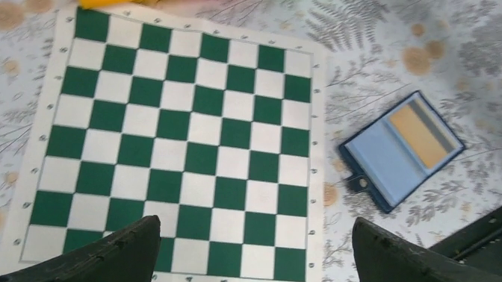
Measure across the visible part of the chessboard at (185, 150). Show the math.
Real span ~ 33.2 cm
Opposite edges: (31, 135), (322, 165)
Apparent span = sqrt((322 - 31)**2 + (165 - 135)**2) = 293 px
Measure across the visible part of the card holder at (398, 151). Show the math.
Real span ~ 10.0 cm
Opposite edges: (371, 123), (421, 183)
Apparent span = sqrt((421 - 371)**2 + (183 - 123)**2) = 78 px
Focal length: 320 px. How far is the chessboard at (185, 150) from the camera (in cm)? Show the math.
Distance = focal length * real span / apparent span = 320 * 33.2 / 293 = 36.3 cm
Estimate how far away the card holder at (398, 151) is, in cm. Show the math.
Distance = focal length * real span / apparent span = 320 * 10.0 / 78 = 41.0 cm
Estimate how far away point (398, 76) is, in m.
0.45
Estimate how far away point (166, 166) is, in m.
0.36
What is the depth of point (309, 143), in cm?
40.2
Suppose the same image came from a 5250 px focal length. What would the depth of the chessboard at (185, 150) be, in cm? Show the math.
Distance = focal length * real span / apparent span = 5250 * 33.2 / 293 = 594.9 cm
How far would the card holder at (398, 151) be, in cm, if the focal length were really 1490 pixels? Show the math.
Distance = focal length * real span / apparent span = 1490 * 10.0 / 78 = 191.0 cm
